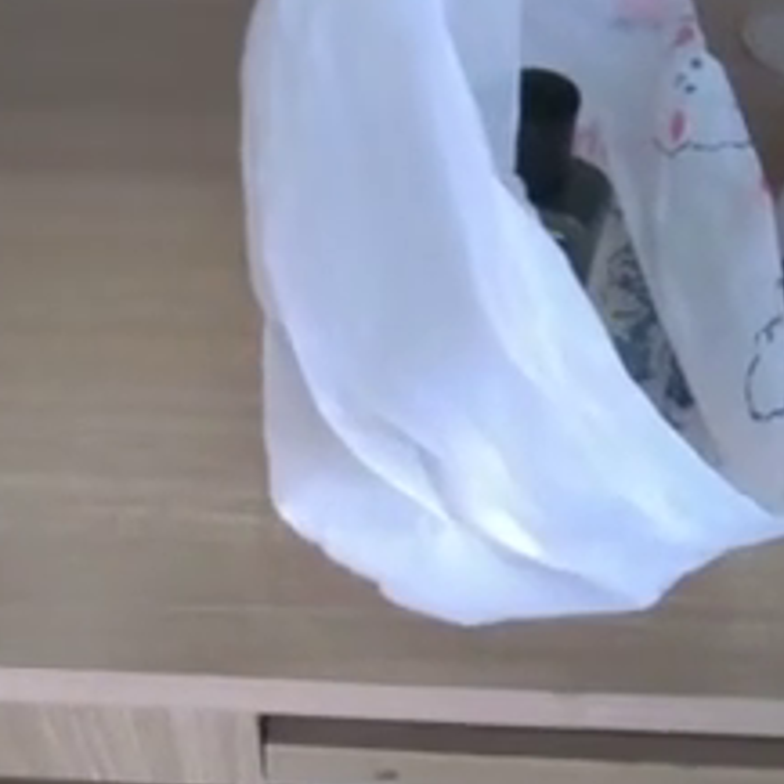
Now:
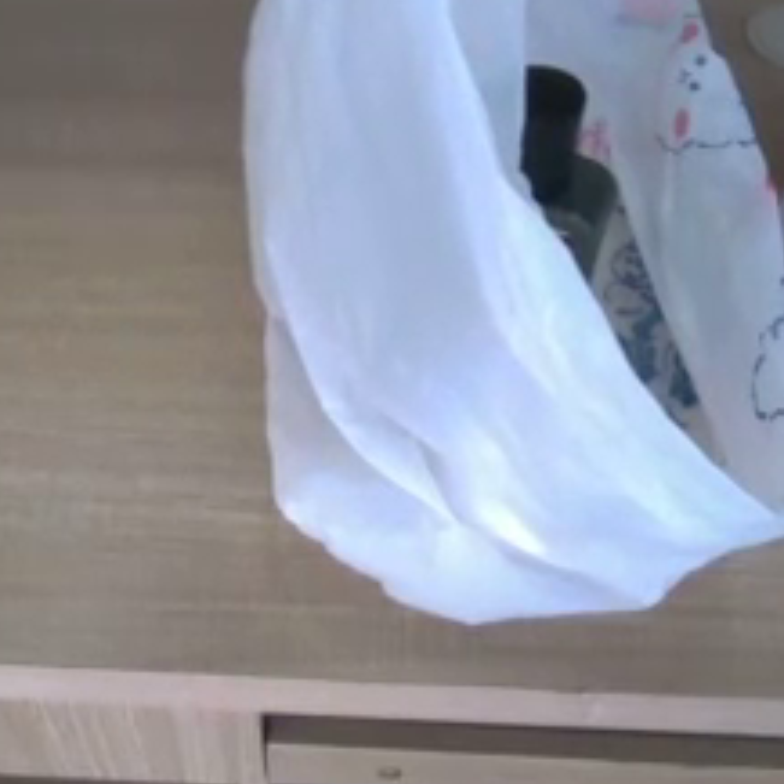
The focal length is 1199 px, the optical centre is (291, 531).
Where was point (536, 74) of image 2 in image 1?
[531, 76]
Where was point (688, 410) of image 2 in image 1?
[683, 411]
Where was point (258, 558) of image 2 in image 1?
[255, 559]
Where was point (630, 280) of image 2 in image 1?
[626, 282]
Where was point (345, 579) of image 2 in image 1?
[341, 581]
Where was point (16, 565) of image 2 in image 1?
[14, 567]
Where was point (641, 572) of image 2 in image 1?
[637, 573]
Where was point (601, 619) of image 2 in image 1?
[597, 620]
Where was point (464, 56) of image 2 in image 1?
[458, 59]
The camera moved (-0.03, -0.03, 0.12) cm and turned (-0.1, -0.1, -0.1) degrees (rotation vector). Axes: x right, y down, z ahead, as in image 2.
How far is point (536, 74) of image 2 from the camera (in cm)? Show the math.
Match in image 1: (531, 76)
Lens distortion: small
With the camera's turn undone = (531, 76) rotated by (0.1, 0.1, 0.1) degrees = (534, 74)
Parallax in x = 534 − 536 = -2 px, too small to triangulate
Depth by eye ≈ 40.1 cm
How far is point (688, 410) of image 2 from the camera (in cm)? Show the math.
Match in image 1: (683, 411)
Lens distortion: small
With the camera's turn undone = (683, 411) rotated by (0.1, 0.1, 0.1) degrees = (686, 410)
Parallax in x = 686 − 688 = -2 px, too small to triangulate
Depth by eye ≈ 46.8 cm
